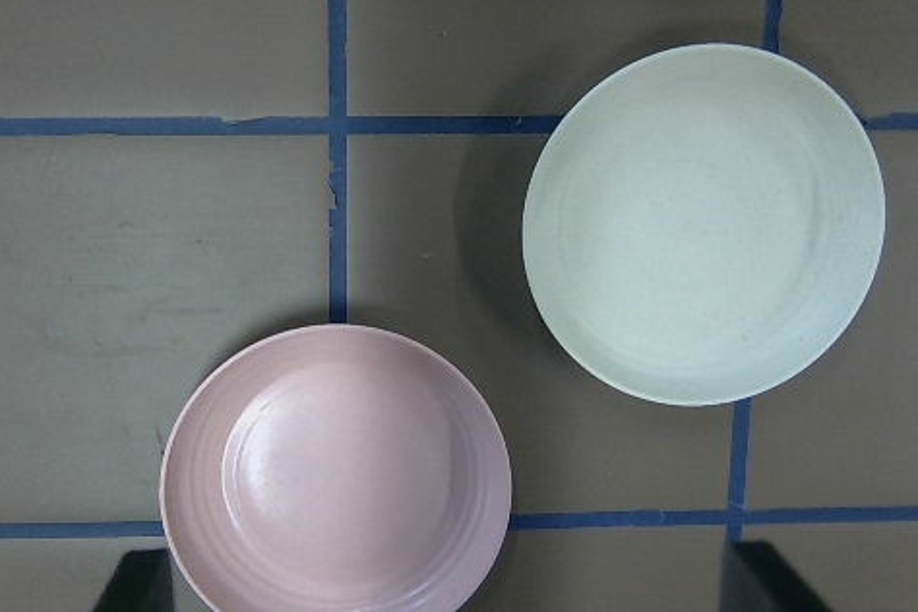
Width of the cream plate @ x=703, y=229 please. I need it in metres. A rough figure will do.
0.20 metres.
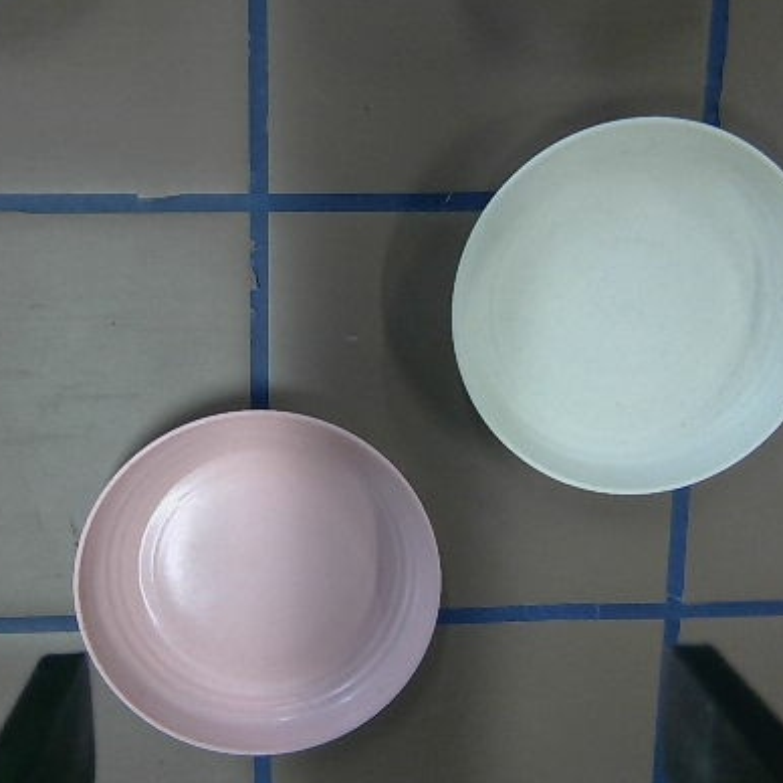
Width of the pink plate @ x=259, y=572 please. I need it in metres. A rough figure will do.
0.20 metres.
